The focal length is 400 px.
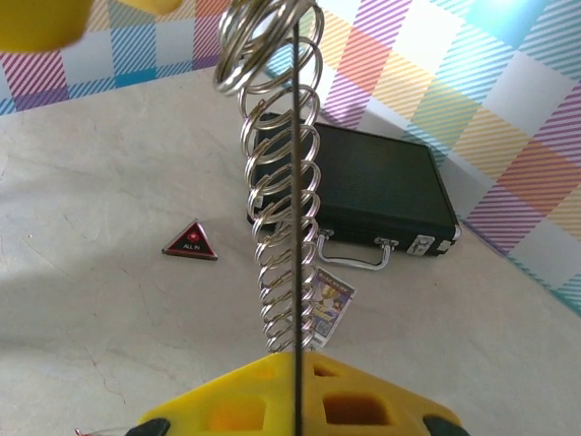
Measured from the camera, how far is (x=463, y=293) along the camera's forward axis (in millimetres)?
568

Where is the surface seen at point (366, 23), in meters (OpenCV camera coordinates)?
(0.129, -0.330, 0.683)

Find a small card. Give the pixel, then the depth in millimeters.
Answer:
(323, 295), 489 millimeters

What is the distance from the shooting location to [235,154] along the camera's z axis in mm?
654

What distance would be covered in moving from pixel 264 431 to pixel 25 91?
0.776 m

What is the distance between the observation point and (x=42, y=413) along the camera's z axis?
0.354 meters

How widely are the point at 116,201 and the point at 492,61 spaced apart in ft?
1.839

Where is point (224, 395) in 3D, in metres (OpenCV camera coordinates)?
(-0.012, 0.032, 0.071)

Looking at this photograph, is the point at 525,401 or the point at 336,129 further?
the point at 336,129

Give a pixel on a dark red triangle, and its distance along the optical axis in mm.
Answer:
(191, 242), 511 mm

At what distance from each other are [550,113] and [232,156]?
464 mm

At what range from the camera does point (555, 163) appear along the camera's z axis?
564mm

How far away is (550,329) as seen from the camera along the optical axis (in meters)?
0.559

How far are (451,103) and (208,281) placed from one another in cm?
46.4

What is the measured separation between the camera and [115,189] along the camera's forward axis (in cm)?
54.8

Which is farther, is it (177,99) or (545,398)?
(177,99)

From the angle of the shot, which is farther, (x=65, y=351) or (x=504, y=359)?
(x=504, y=359)

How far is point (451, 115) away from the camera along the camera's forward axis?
0.643 metres

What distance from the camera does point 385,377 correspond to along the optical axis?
1.492 feet
